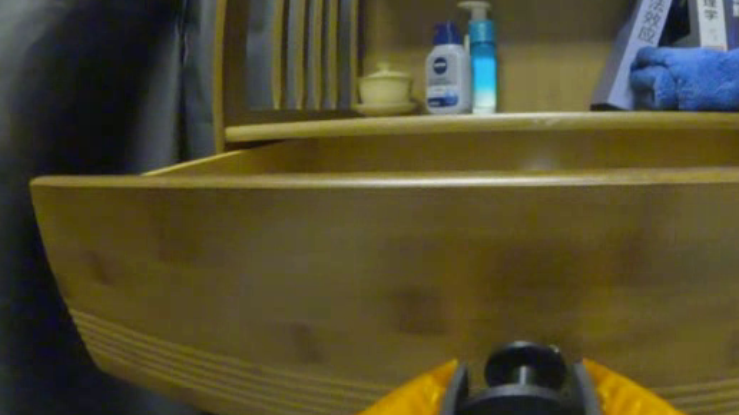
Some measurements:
Q1. What depth would a depth sensor at the camera report for the pulled-out wooden drawer seen at <543, 271>? In centimeters, please. A rough figure will do.
A1. about 14cm

Q2. Which of these two is further from the camera: pixel <159, 37>, the countertop seen at <529, 122>?
A2. pixel <159, 37>

Q3. Of pixel <469, 205> and pixel <163, 292>, which lies nearer to the camera?
A3. pixel <469, 205>

